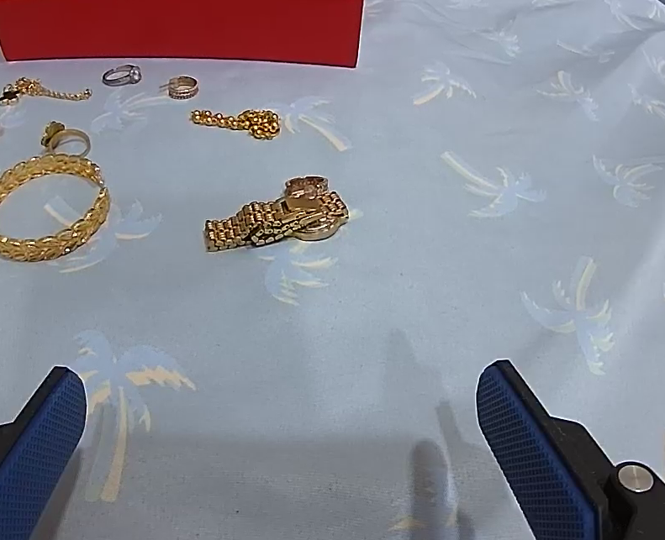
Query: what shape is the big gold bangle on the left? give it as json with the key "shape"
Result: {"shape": "round"}
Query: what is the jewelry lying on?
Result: the jewelry is lying on a pale blue cloth with a palm tree print.
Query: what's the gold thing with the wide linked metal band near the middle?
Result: a gold watch
Query: Find out if the spot at <581, 269> is farther than 20 in from the camera
(yes/no)
Result: no
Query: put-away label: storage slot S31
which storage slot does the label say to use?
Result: the label says to use storage slot S31.
